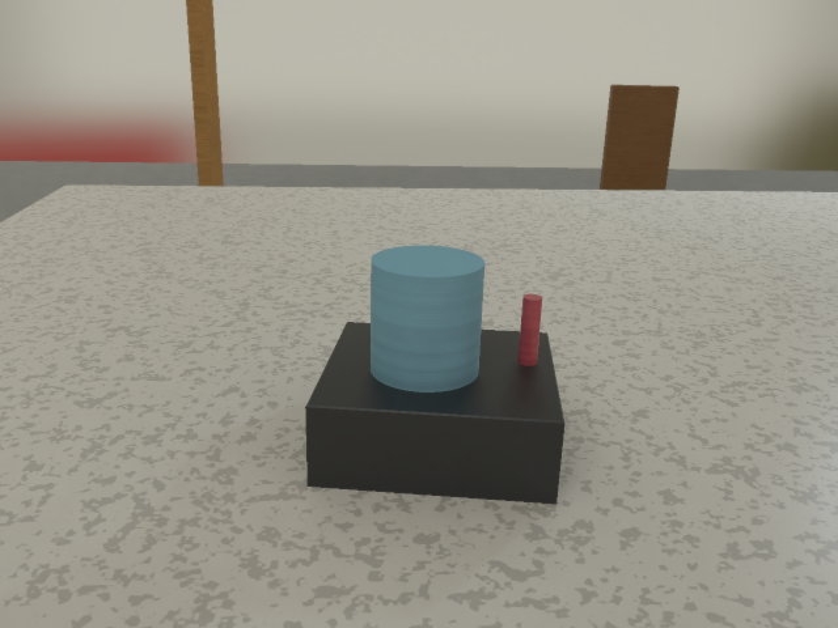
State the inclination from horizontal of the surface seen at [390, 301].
Approximately 90 deg.

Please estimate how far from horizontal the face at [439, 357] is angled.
Approximately 90 deg.

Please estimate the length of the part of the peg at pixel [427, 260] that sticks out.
Approximately 37 millimeters.

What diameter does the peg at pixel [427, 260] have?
Approximately 35 millimeters.

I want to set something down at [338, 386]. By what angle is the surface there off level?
Approximately 0 deg.

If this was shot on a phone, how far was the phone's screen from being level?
Approximately 70 deg.

